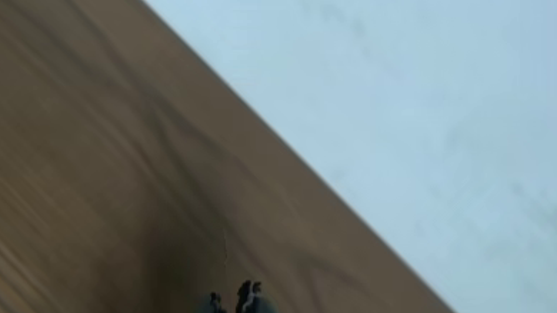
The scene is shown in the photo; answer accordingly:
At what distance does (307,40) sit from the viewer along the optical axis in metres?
0.426

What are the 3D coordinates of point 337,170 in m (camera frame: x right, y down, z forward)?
(0.059, 0.015, 0.480)

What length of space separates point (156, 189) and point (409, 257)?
27.5 cm

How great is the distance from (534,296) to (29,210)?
1.447 ft

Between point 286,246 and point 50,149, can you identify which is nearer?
point 50,149

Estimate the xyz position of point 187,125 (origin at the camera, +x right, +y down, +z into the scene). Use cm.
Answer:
(-8.5, -2.9, 42.6)

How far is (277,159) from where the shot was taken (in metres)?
0.469

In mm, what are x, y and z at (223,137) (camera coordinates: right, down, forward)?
(-54, -18, 442)

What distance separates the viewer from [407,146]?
43.1 cm

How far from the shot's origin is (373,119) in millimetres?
433

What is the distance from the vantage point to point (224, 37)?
18.33 inches

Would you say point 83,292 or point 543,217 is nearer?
point 83,292

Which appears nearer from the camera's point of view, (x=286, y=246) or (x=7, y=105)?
(x=7, y=105)

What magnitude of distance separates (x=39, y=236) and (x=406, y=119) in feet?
1.017

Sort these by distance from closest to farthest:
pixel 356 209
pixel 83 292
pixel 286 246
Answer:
pixel 83 292, pixel 286 246, pixel 356 209

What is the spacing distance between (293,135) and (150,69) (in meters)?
0.158

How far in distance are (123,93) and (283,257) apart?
0.203m

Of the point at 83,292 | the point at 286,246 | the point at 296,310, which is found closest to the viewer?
the point at 83,292

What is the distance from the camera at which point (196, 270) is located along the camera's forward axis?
13.93 inches

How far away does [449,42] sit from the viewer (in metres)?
0.371

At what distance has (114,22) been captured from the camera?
1.453 ft

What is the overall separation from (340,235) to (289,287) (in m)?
0.092

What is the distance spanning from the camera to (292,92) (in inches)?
18.12
